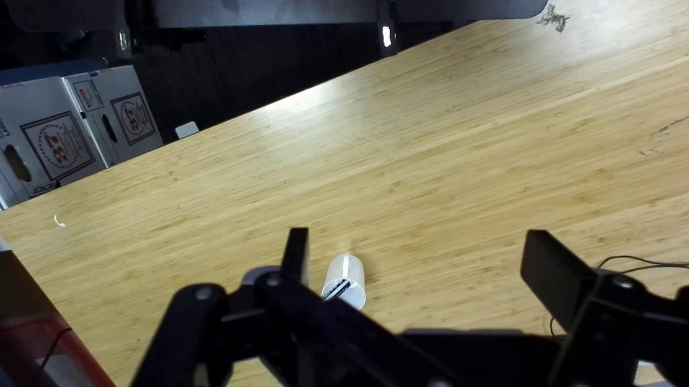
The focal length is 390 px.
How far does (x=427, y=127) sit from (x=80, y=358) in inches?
44.90

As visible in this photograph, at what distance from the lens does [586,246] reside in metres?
0.690

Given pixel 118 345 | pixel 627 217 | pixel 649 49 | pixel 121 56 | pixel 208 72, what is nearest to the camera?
pixel 121 56

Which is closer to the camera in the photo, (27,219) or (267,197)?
(267,197)

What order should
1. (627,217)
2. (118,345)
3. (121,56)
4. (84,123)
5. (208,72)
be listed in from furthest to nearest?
1. (208,72)
2. (84,123)
3. (118,345)
4. (627,217)
5. (121,56)

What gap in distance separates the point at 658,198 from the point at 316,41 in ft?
3.468

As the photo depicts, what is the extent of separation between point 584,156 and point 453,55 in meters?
0.267

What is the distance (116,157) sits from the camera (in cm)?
122.4

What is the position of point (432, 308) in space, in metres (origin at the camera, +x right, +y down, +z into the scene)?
(0.167, 0.216, 0.755)

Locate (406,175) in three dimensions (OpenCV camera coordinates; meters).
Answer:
(0.101, -0.033, 0.649)

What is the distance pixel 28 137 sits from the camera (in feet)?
3.010

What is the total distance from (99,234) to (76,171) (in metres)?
0.434

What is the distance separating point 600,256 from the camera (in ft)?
2.281

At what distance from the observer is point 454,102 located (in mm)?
601

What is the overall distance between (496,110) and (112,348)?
890 mm

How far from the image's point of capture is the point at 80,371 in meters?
1.124

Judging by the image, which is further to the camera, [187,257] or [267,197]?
[187,257]

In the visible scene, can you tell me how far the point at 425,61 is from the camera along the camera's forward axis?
22.87 inches

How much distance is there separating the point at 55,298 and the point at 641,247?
3.636 ft

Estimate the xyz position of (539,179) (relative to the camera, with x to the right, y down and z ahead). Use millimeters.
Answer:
(317, -27, 643)

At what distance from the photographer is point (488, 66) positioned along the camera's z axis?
57.9 centimetres

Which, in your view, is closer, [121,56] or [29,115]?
[121,56]

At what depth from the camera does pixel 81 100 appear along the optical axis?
1108mm
